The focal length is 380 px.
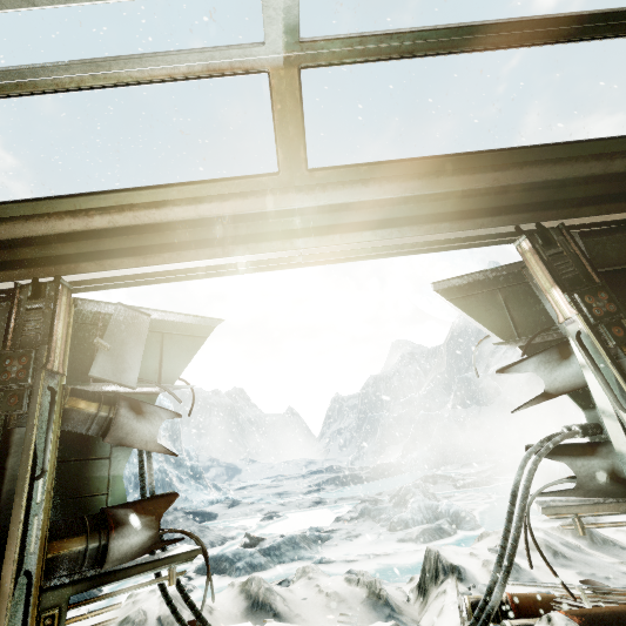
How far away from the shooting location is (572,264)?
8.61 feet

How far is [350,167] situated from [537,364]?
212 cm

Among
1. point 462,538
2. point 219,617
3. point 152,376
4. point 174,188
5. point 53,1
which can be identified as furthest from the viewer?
point 462,538

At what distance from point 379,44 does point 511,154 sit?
3.76ft

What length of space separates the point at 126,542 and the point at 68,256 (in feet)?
6.37

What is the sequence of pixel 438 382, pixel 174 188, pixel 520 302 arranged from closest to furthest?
pixel 174 188 → pixel 520 302 → pixel 438 382

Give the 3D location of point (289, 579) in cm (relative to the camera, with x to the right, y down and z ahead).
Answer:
(-47, 508, 732)

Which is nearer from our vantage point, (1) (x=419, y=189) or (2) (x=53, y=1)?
(2) (x=53, y=1)

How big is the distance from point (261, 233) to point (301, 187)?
0.41 meters

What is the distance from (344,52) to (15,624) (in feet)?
11.6

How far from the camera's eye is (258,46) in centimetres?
212

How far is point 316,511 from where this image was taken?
20.6 meters

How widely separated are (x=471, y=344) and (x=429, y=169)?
6955 centimetres

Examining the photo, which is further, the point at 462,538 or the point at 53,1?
the point at 462,538

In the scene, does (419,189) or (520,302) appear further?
(520,302)

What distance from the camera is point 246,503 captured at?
23.5 meters

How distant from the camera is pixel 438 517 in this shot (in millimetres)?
12440

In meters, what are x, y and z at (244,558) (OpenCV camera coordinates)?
(-1.86, 6.57, 10.20)

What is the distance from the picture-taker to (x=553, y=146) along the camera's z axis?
2613mm

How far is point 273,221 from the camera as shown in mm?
2579

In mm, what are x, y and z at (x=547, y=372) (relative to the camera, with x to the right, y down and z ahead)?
(1799, 454, 3013)

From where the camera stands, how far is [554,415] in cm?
4106

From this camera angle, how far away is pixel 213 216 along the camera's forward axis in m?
2.52
